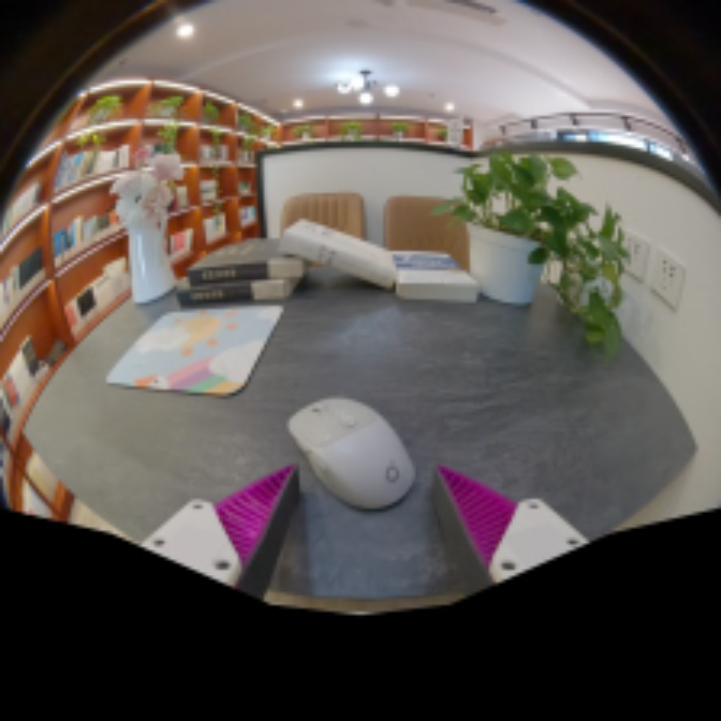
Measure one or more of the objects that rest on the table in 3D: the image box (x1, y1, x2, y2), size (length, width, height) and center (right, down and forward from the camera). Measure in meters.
white computer mouse: [290, 399, 415, 509]; [0.095, 0.057, 0.038]; [-0.009, 0.066, 0.195] m

